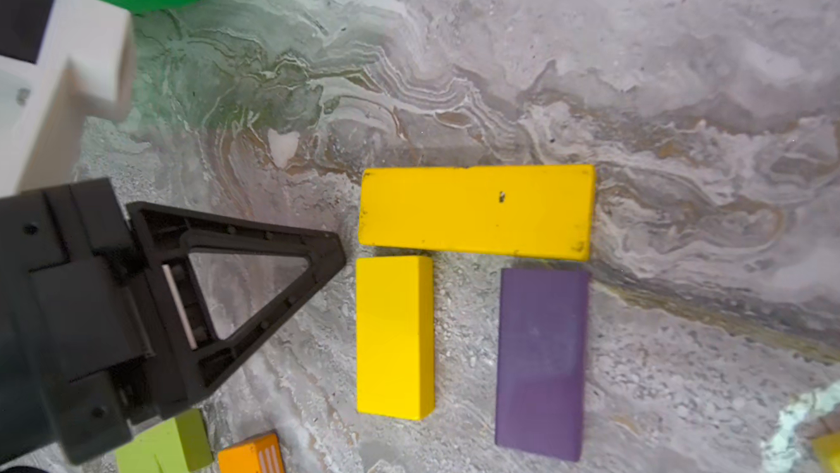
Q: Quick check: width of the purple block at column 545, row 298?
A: Around 0.029 meters.
